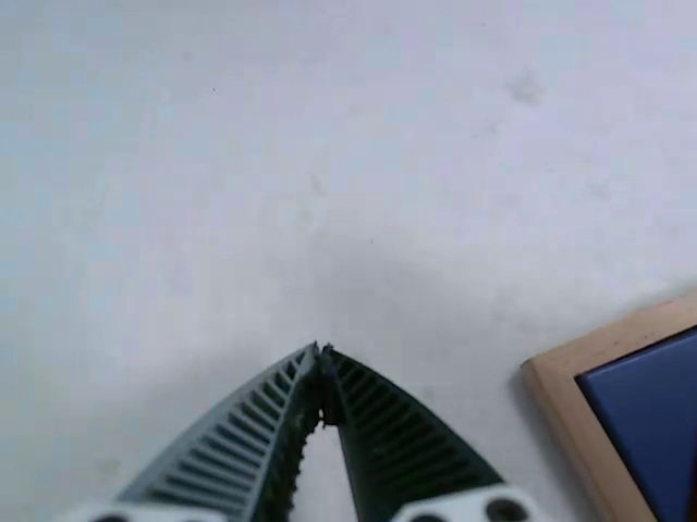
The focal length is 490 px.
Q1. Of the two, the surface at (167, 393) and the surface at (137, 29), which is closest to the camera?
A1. the surface at (167, 393)

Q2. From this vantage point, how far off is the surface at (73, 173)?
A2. 18.7cm

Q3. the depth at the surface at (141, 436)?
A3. 14.7cm

